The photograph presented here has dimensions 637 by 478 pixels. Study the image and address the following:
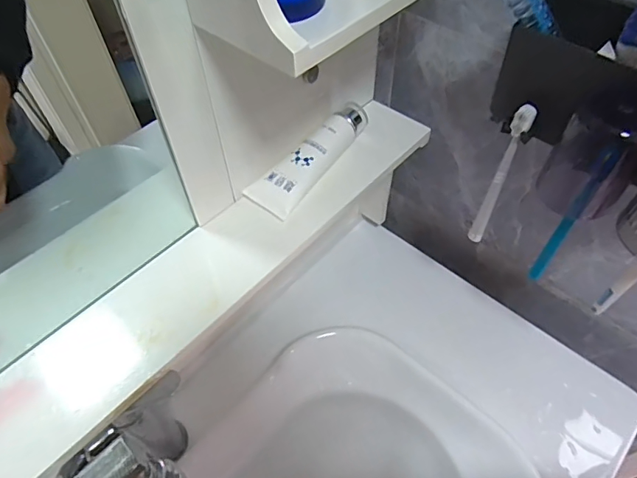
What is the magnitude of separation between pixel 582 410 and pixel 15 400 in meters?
0.625

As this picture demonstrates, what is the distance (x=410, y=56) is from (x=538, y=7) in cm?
22.5

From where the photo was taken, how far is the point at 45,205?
78.1 centimetres

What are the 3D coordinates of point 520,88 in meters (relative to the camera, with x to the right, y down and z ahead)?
(0.184, -0.137, 0.422)

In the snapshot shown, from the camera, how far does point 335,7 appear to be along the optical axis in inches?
12.60

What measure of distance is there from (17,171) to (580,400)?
0.913 meters

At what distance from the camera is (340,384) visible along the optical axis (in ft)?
1.966

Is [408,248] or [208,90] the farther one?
[408,248]

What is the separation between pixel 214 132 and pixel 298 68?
0.486 feet

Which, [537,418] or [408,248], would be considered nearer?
[537,418]

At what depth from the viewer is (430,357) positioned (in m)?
0.651

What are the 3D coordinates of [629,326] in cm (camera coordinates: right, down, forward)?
(40.4, 11.3, 60.4)

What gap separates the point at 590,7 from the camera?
1.478ft

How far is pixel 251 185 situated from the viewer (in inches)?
19.59

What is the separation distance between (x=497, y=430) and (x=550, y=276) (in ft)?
0.779

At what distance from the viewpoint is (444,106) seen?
23.49 inches

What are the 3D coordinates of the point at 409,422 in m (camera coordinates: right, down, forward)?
(0.114, 0.230, 0.585)

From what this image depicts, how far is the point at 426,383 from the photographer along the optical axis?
57.0 cm

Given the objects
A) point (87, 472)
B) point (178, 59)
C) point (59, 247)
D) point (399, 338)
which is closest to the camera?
point (87, 472)

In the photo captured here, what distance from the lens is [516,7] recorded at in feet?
1.211

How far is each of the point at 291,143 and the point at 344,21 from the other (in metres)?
0.211

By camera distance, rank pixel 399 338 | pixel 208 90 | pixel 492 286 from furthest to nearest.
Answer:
pixel 492 286 → pixel 399 338 → pixel 208 90
